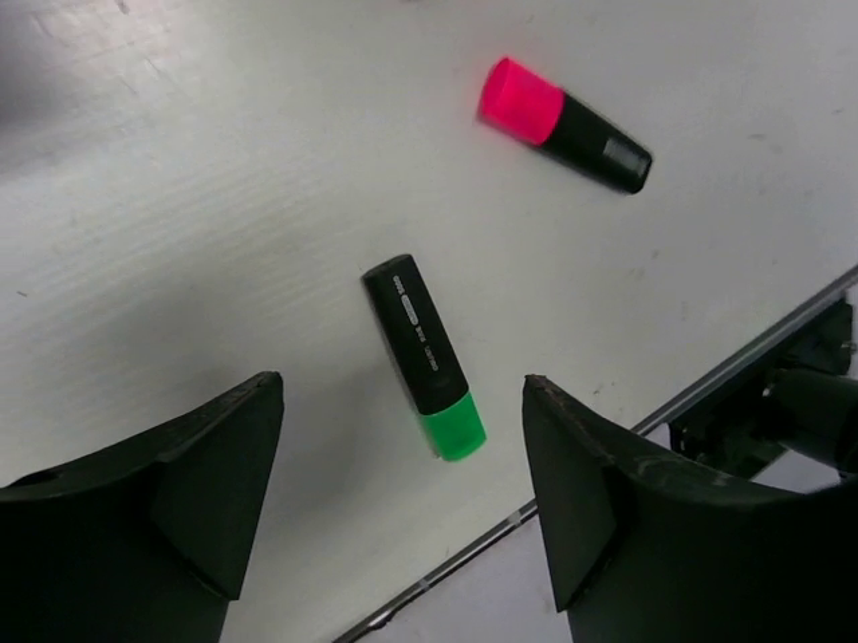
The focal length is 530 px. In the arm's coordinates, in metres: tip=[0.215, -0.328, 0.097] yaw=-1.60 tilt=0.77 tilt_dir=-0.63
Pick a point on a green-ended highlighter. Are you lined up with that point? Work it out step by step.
Green-ended highlighter: at (425, 354)
Where the gripper would land if it went straight down: (309, 317)
Gap right in the image ≈ 0.049 m
Gap up in the image ≈ -0.020 m
Image right, in the arm's axes = (cos(yaw), sin(yaw)) = (cos(-1.60), sin(-1.60)) = (-0.029, -1.000)
Image up, in the arm's axes = (-sin(yaw), cos(yaw)) = (1.000, -0.029)
Move = gap right * image right + gap up * image up = 0.049 * (-0.029, -1.000) + (-0.020) * (1.000, -0.029) = (-0.021, -0.048) m
New position = tip + move = (0.215, -0.328) + (-0.021, -0.048) = (0.194, -0.376) m
Distance to move = sqrt((-0.021)^2 + (-0.048)^2) = 0.052 m
Lined up (within 0.02 m)? 0.052 >= 0.02, so no
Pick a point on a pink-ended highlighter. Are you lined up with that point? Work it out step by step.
Pink-ended highlighter: at (563, 123)
Where the gripper would land if it went straight down: (309, 317)
Gap right in the image ≈ 0.117 m
Gap up in the image ≈ 0.080 m
Image right, in the arm's axes = (cos(yaw), sin(yaw)) = (cos(-1.60), sin(-1.60)) = (-0.029, -1.000)
Image up, in the arm's axes = (-sin(yaw), cos(yaw)) = (1.000, -0.029)
Move = gap right * image right + gap up * image up = 0.117 * (-0.029, -1.000) + 0.080 * (1.000, -0.029) = (0.077, -0.119) m
New position = tip + move = (0.215, -0.328) + (0.077, -0.119) = (0.292, -0.447) m
Distance to move = sqrt(0.077^2 + (-0.119)^2) = 0.142 m
Lined up (within 0.02 m)? 0.142 >= 0.02, so no
